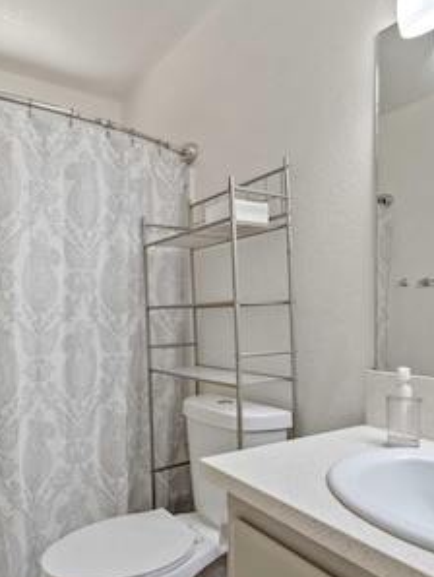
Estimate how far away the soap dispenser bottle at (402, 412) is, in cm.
94.6
